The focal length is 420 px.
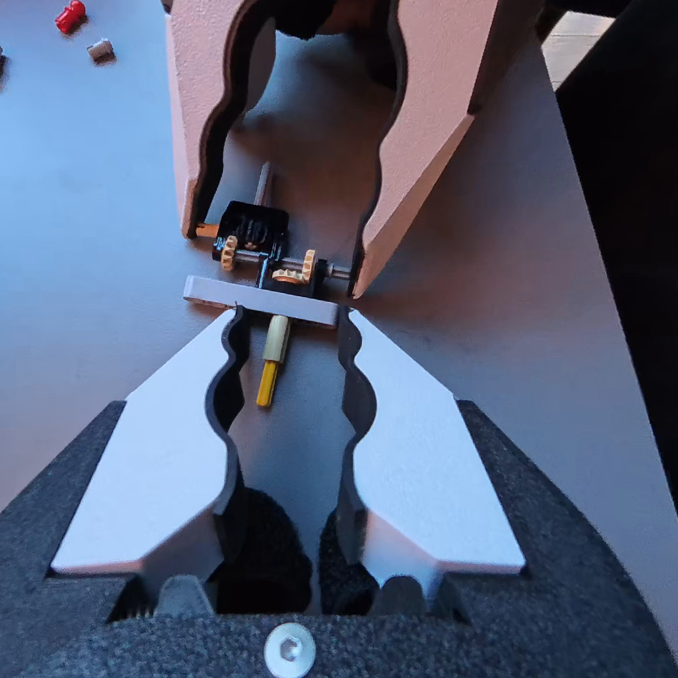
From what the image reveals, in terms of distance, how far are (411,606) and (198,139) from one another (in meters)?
0.135

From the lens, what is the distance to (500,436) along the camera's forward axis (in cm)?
8.8

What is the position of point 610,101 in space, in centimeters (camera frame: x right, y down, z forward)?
(10.9, -9.6, 19.0)

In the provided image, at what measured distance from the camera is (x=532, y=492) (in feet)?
0.252

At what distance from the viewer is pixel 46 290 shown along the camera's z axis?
141mm

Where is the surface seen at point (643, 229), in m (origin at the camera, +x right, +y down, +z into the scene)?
(0.115, -0.041, 0.176)

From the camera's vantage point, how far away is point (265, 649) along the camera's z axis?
4.8 cm

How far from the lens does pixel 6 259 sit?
141 mm

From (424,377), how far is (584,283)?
113mm

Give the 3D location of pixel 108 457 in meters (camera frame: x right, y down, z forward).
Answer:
(-0.044, 0.023, 0.075)

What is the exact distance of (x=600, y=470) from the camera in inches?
6.22

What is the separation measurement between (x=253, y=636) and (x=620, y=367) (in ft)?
0.563

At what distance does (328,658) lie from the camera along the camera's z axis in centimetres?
4.8

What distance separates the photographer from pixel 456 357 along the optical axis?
162 millimetres

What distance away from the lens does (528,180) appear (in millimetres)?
192
